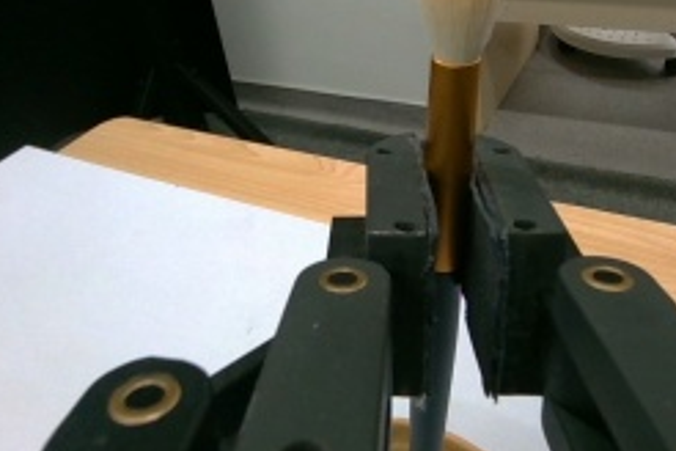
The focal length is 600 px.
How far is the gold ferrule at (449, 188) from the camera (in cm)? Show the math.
True size ≈ 3.4 cm
Endpoints: (445, 271), (455, 67)
Apparent size = √((455 − 445)² + (271 − 67)²) = 204 px
Distance from the camera = focal length × true size / apparent size = 600 × 3.4 / 204 = 10.0 cm
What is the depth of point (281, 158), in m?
0.531
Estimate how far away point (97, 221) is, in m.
0.455
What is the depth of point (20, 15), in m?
1.224
